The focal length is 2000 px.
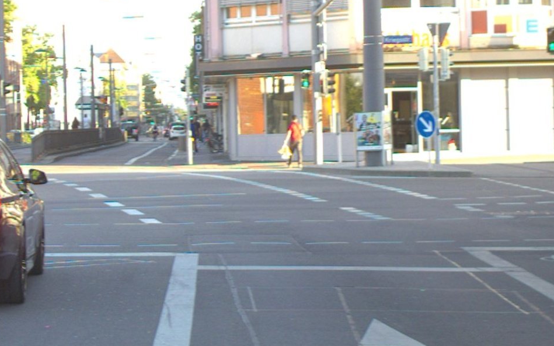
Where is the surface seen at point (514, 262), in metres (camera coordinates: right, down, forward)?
(2.61, 0.98, 22.19)

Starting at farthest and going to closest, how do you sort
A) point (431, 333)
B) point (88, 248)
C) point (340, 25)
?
1. point (340, 25)
2. point (88, 248)
3. point (431, 333)

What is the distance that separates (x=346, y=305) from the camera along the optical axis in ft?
55.8

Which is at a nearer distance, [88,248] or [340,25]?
[88,248]

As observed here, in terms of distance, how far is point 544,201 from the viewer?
35002 millimetres

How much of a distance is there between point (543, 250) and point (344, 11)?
47307mm

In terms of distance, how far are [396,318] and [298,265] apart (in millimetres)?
4815

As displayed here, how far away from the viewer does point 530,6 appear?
7014 cm

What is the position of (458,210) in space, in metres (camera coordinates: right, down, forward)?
(2.93, 0.61, 32.55)

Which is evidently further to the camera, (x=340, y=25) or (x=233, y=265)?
(x=340, y=25)

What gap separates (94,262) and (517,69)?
166ft

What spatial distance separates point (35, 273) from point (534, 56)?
54.7 meters

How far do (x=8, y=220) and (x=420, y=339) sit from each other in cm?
353

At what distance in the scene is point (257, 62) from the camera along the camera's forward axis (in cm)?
7297

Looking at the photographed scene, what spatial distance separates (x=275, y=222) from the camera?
2962cm

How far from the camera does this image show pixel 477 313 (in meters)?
16.7

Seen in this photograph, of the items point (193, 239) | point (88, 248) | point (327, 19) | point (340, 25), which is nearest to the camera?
point (88, 248)

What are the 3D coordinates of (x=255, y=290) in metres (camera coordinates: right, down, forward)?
(-0.20, 1.07, 18.33)

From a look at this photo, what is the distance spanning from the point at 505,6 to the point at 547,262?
4871cm

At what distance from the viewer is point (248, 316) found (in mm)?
16065

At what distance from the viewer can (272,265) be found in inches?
822

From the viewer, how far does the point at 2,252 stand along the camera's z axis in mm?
15942
